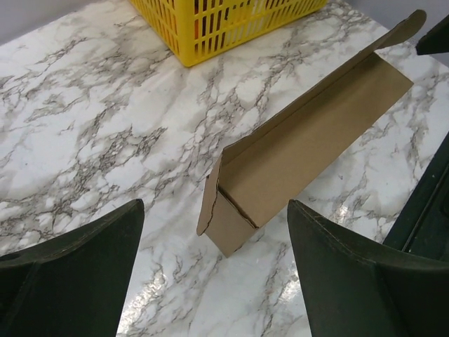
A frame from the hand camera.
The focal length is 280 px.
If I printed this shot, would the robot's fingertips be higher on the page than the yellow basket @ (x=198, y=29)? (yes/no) No.
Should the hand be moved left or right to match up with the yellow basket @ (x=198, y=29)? For the yellow basket @ (x=198, y=29), it's left.
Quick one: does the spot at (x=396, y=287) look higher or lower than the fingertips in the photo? In the photo, the spot at (x=396, y=287) appears lower than the fingertips.
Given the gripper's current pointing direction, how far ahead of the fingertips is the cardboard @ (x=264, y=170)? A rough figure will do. About 7 centimetres.
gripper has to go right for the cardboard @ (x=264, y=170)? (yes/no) yes
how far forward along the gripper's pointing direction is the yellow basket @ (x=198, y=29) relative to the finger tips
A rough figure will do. 37 centimetres ahead.
